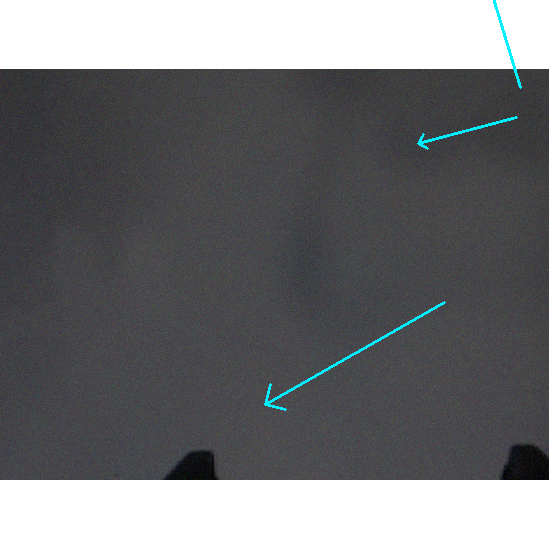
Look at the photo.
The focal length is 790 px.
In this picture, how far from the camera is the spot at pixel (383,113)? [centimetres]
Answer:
29.0 centimetres
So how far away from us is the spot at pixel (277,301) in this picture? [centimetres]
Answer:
30.2 centimetres
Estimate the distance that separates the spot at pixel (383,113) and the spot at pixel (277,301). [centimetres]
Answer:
8.0 centimetres
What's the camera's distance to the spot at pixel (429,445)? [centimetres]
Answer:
29.7 centimetres
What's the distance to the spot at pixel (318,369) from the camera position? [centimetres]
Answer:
30.2 centimetres
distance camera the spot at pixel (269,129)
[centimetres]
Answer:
29.8 centimetres
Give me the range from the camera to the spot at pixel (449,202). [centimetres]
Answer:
28.8 centimetres
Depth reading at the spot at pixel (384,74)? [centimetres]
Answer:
28.9 centimetres
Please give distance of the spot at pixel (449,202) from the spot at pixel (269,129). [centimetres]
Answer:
7.2 centimetres
